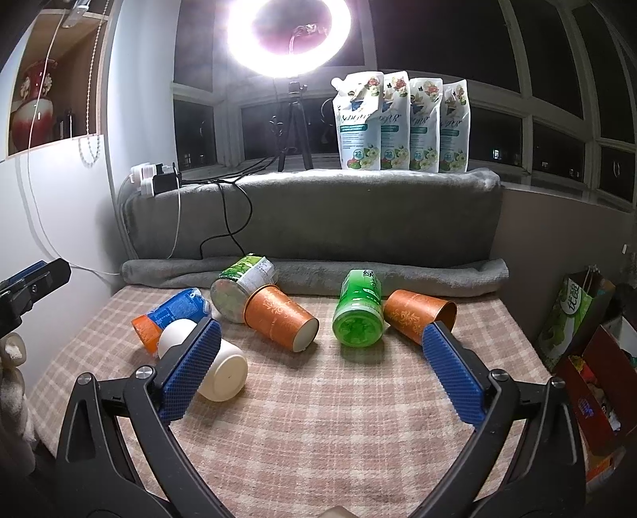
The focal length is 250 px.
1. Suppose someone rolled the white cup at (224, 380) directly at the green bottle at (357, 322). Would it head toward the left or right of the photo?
right
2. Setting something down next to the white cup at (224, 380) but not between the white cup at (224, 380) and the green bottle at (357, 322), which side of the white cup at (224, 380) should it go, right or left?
left
